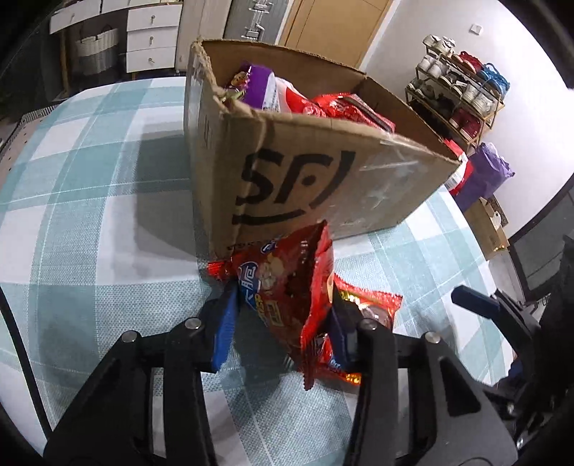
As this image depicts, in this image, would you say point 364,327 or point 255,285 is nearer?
point 364,327

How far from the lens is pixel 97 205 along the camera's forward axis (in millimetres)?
144

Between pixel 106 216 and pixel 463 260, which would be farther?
pixel 463 260

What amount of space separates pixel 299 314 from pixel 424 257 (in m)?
0.221

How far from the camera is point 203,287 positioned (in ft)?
0.467

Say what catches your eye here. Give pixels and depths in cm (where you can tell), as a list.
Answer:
- checked teal tablecloth [89, 214]
- red corn-cone snack bag [287, 286]: 9.3 cm
- cardboard box [323, 179]

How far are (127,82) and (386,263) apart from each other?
0.495 meters

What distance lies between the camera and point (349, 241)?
0.664 feet

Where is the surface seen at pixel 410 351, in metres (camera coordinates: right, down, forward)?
(0.048, 0.047, 0.062)

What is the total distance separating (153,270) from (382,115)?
0.969 ft

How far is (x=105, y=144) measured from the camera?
181 mm

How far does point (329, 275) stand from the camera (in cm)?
9.1

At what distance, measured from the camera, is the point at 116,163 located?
0.173 metres

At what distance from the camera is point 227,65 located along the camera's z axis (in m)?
0.164

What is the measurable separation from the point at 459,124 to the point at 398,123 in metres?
1.624

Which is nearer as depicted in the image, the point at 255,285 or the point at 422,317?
the point at 255,285

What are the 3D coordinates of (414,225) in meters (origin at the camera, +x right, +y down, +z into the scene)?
(0.177, 0.001, 0.256)

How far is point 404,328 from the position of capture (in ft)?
0.549
